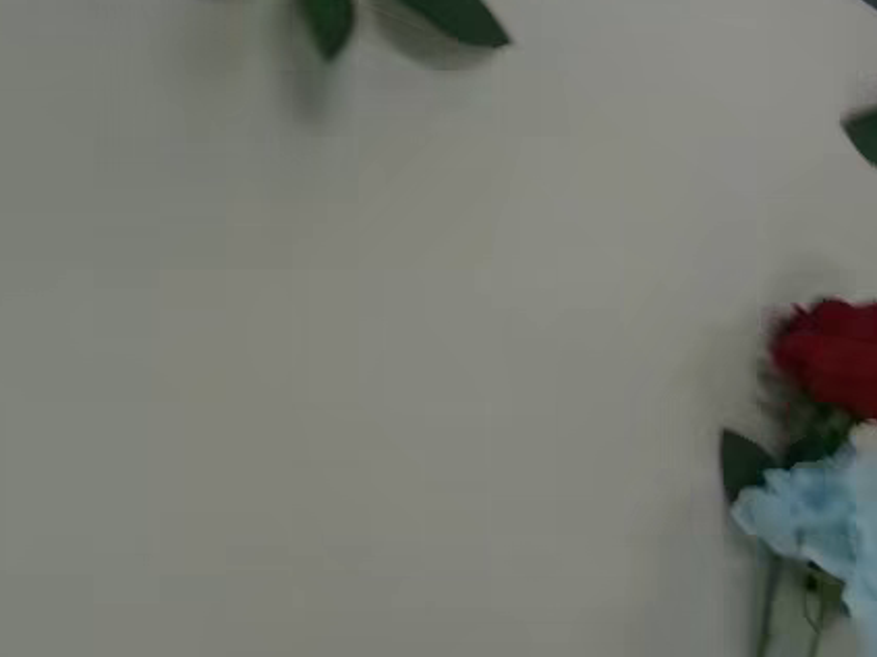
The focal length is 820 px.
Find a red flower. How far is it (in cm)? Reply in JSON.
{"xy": [863, 363], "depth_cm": 44.1}
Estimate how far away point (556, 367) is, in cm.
39.4
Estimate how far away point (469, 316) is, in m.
0.365
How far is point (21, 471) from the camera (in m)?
0.269
